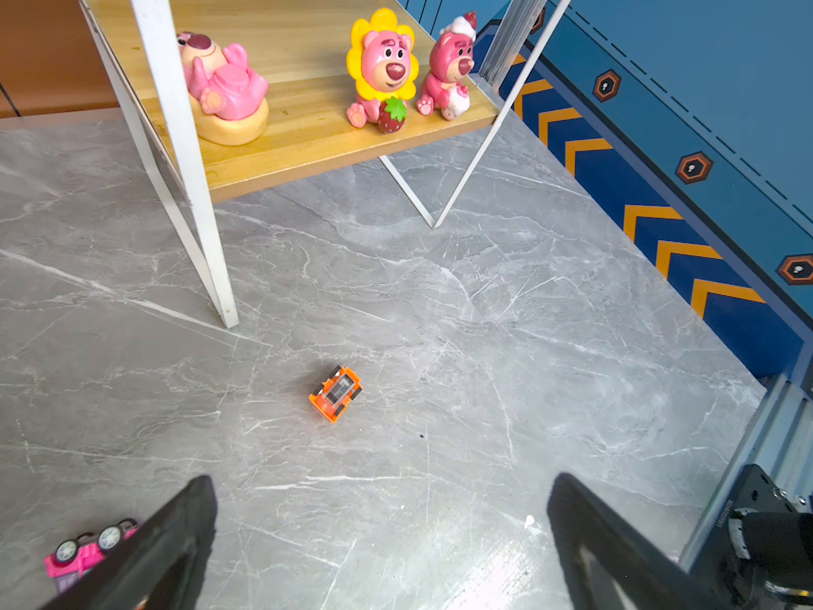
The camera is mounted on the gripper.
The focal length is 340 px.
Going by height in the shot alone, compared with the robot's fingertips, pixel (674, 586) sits lower.
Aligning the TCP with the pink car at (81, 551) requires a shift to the left.
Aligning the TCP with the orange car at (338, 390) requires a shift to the left.
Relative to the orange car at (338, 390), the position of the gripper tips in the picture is lower.
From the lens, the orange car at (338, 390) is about 30.1 cm away.
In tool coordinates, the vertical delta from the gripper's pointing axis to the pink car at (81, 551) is 13.7 cm down.
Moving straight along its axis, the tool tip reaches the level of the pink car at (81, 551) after 6.3 cm.
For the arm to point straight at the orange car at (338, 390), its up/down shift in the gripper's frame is 11.5 cm down.
